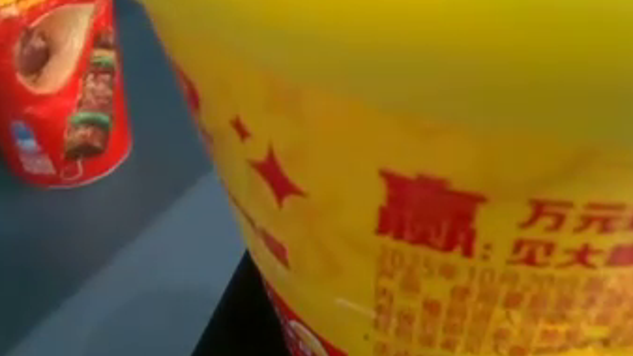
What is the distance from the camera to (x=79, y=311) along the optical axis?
0.290 metres

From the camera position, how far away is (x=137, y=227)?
329 mm

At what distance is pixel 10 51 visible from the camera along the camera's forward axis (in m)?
0.271

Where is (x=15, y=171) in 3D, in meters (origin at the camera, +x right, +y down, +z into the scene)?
(-0.151, -0.003, 0.331)

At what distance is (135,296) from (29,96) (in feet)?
0.335

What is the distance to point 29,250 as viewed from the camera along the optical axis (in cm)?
31.1

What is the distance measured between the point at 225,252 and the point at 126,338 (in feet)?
0.212

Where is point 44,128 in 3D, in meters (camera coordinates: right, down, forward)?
(-0.126, -0.023, 0.303)

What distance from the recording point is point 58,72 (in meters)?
0.292

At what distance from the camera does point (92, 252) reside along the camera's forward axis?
1.030 feet

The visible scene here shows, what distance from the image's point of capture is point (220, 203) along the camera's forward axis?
34.8 centimetres

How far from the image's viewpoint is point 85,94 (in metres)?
0.308

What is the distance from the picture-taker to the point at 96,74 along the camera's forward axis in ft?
1.019

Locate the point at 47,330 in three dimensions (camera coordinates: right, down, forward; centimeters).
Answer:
(-11.7, 6.7, 28.2)
